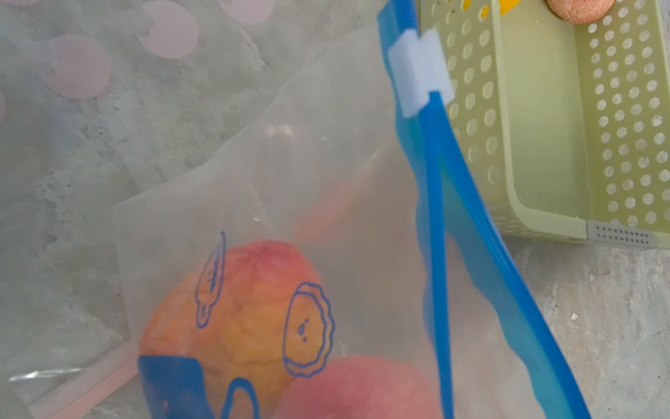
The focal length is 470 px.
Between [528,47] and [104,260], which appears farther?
[528,47]

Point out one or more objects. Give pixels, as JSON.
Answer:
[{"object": "blue zipper track", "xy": [432, 220]}]

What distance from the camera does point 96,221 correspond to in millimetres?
217

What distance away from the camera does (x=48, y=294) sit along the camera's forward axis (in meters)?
0.207

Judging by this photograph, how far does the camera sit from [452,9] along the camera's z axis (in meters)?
0.282

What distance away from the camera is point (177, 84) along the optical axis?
238 mm

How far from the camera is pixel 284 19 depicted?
26.9 centimetres

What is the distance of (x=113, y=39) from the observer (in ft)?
0.751

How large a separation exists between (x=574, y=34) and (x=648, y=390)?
31.9 cm

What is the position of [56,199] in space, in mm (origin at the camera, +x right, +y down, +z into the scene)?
(-101, -5, 213)

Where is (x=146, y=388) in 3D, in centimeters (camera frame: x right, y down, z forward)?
(-6.9, 6.4, 21.0)

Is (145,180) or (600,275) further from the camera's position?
(600,275)

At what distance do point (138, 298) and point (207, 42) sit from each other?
0.114m

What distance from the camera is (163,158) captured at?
232 millimetres

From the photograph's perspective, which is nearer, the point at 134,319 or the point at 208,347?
the point at 208,347

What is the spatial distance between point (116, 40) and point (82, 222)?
0.243 feet

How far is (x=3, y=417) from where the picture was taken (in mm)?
197

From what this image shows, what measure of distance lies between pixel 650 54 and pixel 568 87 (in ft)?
0.243
